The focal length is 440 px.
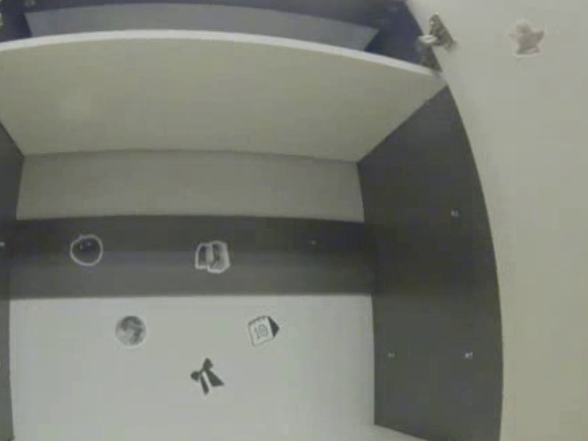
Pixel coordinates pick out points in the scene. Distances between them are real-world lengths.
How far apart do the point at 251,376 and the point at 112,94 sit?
0.447m

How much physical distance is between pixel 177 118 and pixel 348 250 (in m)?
0.323

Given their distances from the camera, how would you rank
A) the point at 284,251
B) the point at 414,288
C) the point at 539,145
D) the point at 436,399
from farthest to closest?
the point at 284,251 > the point at 414,288 > the point at 436,399 > the point at 539,145

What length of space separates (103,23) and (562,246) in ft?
2.010

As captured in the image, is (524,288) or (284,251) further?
(284,251)

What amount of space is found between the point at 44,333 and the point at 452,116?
1.922 feet

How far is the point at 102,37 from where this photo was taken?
0.376 meters

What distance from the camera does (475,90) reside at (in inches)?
16.30

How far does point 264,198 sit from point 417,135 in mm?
244

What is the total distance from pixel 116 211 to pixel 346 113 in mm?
345

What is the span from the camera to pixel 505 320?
35.2 centimetres

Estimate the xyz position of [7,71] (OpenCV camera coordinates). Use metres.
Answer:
(-0.286, -0.210, 0.376)

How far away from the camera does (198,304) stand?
1.815 feet

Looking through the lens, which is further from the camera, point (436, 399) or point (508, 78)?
point (436, 399)

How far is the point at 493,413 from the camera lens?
34.0cm

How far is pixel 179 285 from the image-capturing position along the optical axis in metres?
0.555

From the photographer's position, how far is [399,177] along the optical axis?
58.0 centimetres

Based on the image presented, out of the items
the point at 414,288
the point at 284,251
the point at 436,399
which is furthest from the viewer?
the point at 284,251

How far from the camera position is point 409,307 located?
529mm

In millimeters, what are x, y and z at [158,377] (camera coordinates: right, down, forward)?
(-172, 226, 500)

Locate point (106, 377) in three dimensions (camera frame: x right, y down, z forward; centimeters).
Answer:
(-23.7, 22.1, 47.9)

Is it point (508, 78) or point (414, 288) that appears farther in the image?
point (414, 288)

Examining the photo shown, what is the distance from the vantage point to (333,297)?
24.26 inches
